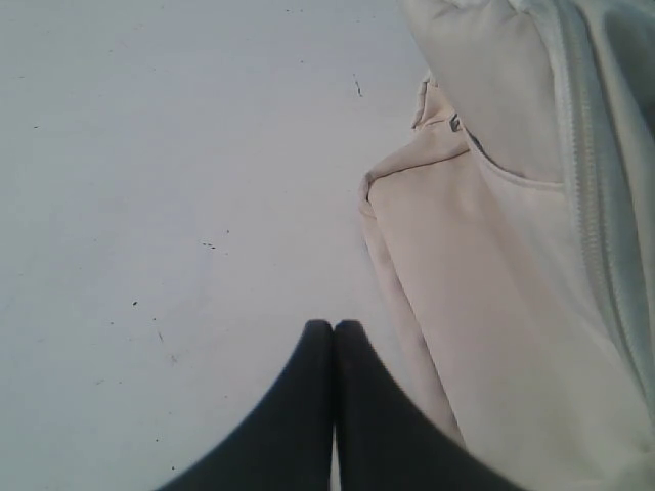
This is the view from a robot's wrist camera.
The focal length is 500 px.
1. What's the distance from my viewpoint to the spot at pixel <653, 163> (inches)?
5.2
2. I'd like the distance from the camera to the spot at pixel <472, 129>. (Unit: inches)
7.7
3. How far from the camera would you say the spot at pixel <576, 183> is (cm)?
13.6
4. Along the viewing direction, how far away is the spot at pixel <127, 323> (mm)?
276
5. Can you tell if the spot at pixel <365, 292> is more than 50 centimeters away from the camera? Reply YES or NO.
NO
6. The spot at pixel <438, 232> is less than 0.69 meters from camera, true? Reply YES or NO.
YES
